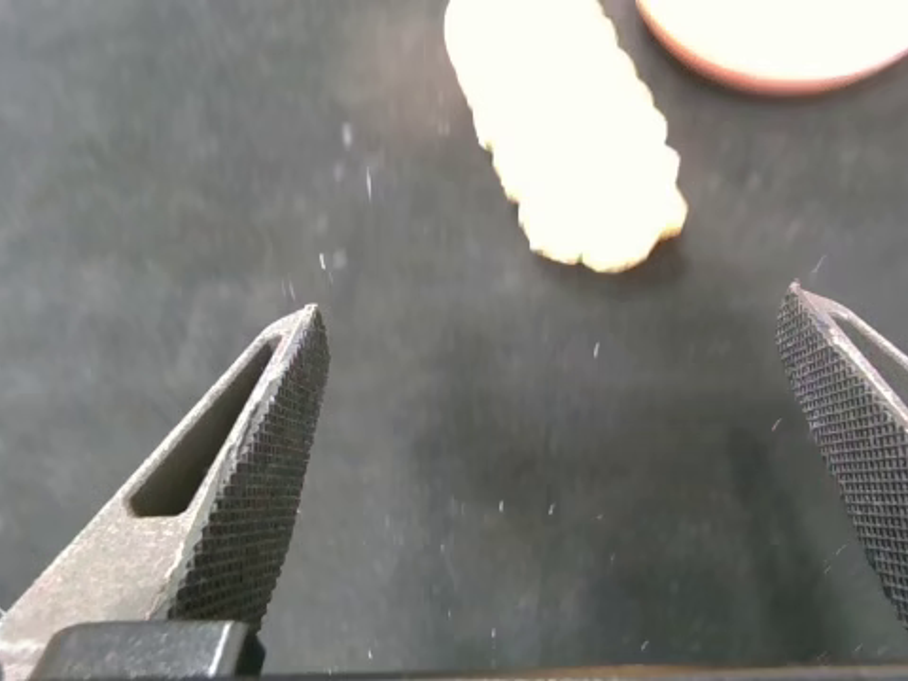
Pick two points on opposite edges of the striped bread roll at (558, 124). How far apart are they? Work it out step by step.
True size ~ 6.4 cm
Opposite edges: (492, 158), (643, 83)
Apparent size = sqrt((643 - 492)**2 + (158 - 83)**2) = 169 px
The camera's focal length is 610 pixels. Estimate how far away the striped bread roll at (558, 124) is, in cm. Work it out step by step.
Distance from the camera = focal length * true size / apparent size = 610 * 6.4 / 169 = 23.1 cm
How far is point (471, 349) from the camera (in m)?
0.221
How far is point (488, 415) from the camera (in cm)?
21.1
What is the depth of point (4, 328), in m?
0.227
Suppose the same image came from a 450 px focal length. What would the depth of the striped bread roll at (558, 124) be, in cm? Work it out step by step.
Distance from the camera = focal length * true size / apparent size = 450 * 6.4 / 169 = 17.0 cm
